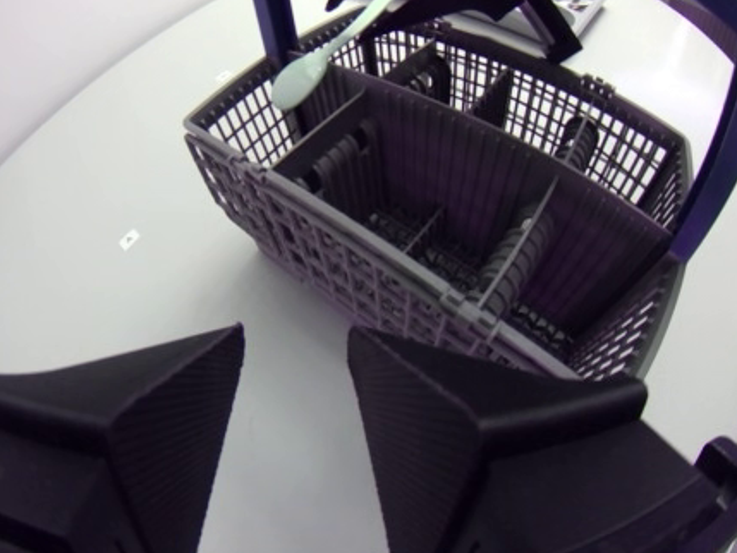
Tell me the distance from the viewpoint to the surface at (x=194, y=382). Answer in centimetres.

6.9

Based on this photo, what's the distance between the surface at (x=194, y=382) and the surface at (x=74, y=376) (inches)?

1.0

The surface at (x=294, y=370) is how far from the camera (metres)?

0.226

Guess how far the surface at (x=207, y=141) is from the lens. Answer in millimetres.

163

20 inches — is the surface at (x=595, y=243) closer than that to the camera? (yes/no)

Yes.

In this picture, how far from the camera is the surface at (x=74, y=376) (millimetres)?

47

